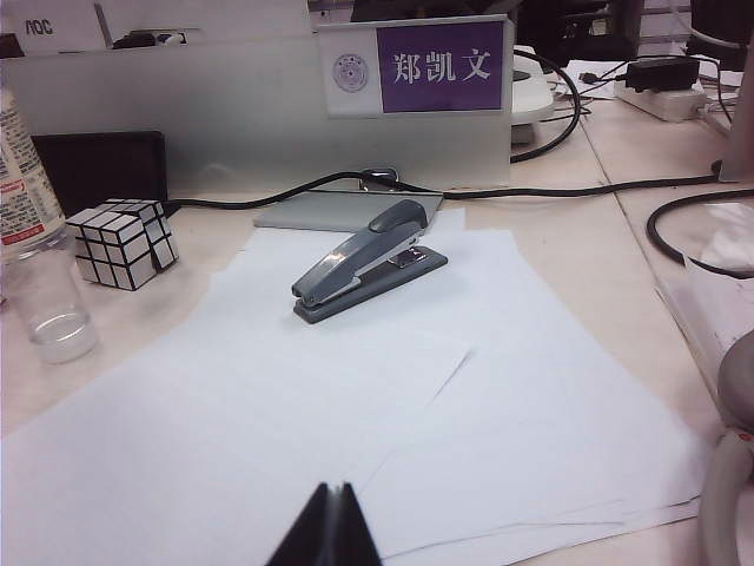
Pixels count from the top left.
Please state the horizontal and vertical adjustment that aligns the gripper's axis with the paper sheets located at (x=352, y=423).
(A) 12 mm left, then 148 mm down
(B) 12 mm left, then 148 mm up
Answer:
(A)
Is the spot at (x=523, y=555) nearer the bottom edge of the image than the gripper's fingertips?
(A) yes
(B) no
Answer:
(A)
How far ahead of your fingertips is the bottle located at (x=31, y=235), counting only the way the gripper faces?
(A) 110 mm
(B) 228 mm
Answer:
(B)
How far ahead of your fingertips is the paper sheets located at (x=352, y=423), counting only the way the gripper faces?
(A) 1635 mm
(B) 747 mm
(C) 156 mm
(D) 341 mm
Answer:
(C)
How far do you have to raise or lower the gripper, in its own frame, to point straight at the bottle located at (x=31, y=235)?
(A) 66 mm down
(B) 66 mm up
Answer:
(A)
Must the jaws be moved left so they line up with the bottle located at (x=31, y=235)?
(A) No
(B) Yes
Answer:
(B)
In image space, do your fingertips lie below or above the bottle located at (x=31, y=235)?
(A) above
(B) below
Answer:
(B)
